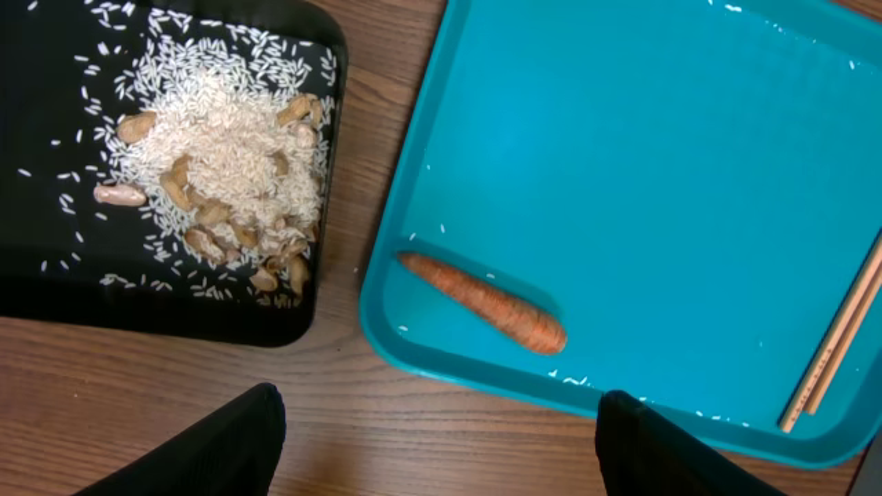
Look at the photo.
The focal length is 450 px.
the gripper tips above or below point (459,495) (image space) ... above
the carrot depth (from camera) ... 285 millimeters
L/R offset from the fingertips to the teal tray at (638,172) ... right 131 millimeters
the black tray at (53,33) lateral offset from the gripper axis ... left 215 millimeters
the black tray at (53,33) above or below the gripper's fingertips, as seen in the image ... above
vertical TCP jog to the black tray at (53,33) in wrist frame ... up 72 millimeters
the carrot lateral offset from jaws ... right 46 millimeters
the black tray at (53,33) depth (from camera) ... 245 millimeters
